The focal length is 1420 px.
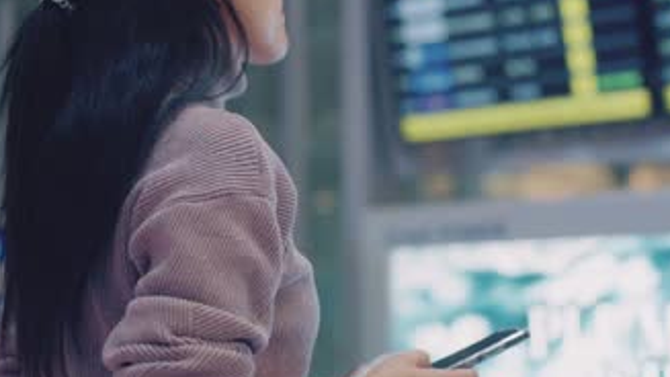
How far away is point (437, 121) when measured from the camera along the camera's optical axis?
2.88 m

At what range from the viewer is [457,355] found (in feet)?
5.07

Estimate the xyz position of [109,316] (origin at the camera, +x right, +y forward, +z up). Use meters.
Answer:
(-0.22, 1.43, -0.12)

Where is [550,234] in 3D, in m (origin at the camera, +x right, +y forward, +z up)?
(0.39, 2.58, -0.08)

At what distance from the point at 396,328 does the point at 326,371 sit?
28.1 inches

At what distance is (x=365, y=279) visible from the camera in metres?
2.83

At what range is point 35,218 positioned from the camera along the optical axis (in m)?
1.46

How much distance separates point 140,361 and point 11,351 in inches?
18.6

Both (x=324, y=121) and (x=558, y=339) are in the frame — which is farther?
(x=324, y=121)

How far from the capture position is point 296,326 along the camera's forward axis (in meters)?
1.45

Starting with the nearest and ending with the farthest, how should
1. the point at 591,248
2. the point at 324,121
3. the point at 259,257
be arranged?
the point at 259,257 < the point at 591,248 < the point at 324,121

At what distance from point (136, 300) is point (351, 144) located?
1725 millimetres

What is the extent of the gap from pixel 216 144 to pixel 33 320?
280 millimetres

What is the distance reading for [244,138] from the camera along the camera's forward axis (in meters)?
1.37

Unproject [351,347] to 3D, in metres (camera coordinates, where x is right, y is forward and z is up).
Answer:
(0.03, 2.93, -0.32)

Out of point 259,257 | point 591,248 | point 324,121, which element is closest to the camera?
point 259,257

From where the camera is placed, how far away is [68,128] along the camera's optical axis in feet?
4.64

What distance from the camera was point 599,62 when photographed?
265 centimetres

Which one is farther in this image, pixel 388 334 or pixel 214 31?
pixel 388 334

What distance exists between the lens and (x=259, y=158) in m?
1.36

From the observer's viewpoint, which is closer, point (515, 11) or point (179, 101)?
point (179, 101)

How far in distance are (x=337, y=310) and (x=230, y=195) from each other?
1926mm

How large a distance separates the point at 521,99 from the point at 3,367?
4.42 feet
